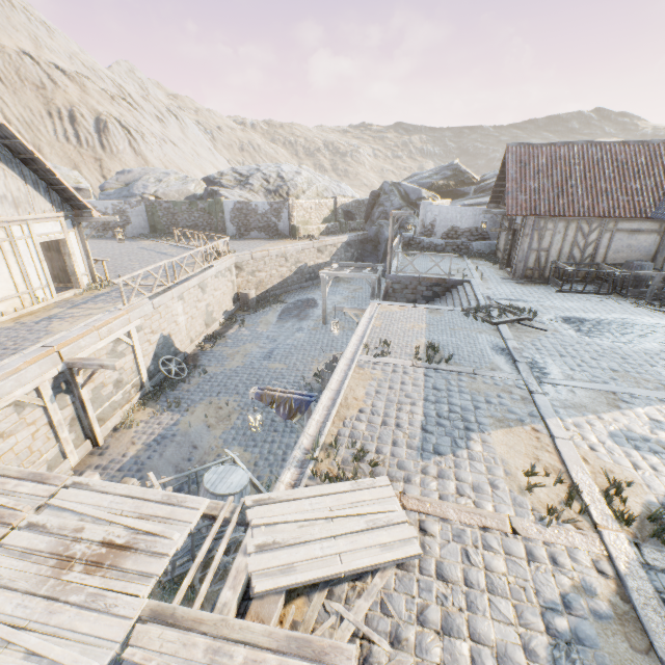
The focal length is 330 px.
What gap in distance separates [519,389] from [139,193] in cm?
3377

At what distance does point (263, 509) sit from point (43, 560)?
7.92 feet

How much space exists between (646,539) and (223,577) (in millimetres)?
7153

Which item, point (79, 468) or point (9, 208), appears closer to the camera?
point (79, 468)

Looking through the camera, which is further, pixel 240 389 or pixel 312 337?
pixel 312 337

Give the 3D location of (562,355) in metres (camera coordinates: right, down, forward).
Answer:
(6.08, 0.62, 8.78)

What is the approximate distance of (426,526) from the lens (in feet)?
14.3

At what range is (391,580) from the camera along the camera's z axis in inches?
148

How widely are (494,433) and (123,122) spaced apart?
224 feet

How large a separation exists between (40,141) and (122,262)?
41.3 metres

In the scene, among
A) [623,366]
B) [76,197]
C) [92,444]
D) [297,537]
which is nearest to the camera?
[297,537]

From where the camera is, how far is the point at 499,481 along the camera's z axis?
5.02 meters

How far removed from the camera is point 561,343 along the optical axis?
948 centimetres

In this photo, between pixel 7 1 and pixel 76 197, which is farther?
pixel 7 1

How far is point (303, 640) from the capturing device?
3.02 meters

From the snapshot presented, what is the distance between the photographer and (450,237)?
2205 centimetres

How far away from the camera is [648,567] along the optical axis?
12.7 ft

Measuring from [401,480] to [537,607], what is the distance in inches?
78.7

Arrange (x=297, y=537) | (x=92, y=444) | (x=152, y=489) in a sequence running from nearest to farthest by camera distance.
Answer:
(x=297, y=537)
(x=152, y=489)
(x=92, y=444)

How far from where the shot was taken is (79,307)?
12203mm

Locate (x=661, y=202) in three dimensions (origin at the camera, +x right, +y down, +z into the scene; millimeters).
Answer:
(13561, -5377, 13711)

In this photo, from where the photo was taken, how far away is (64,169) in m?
31.3

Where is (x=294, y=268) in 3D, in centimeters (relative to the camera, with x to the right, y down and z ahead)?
(-290, -489, 2542)
